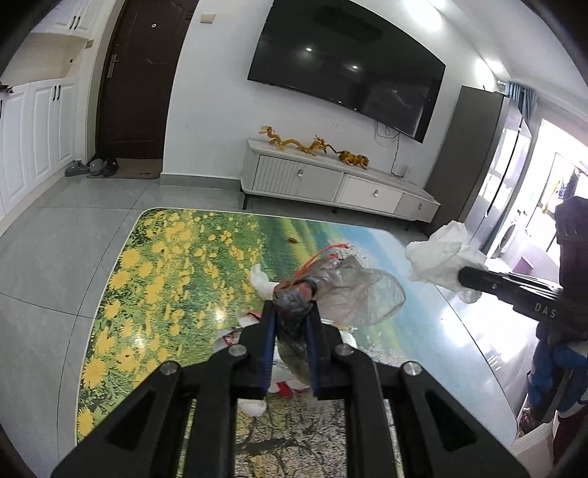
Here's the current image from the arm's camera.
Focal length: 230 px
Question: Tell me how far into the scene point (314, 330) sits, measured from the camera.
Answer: 0.09 metres

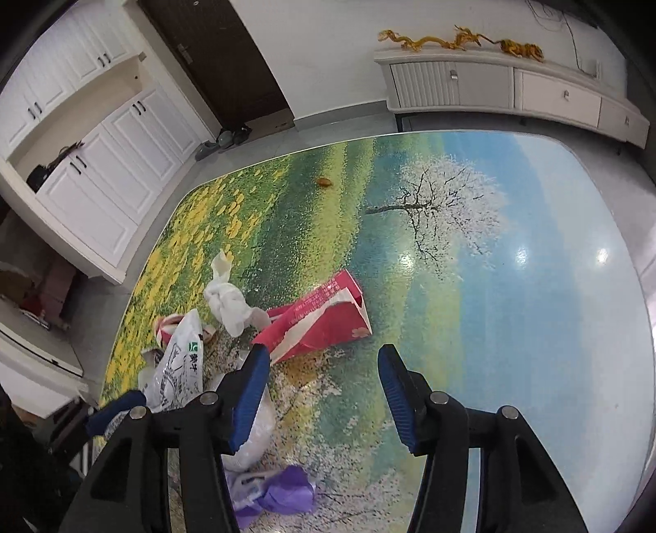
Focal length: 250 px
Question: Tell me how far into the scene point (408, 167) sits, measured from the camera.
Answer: 0.21 metres

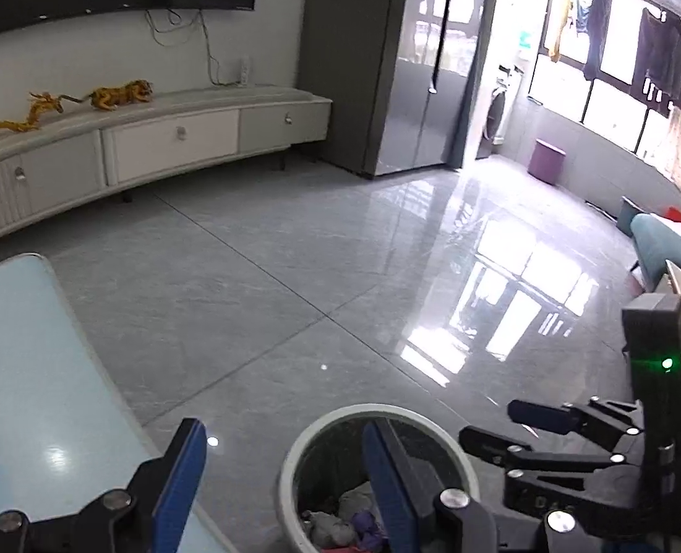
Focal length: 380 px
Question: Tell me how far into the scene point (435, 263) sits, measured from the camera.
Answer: 1.41 metres

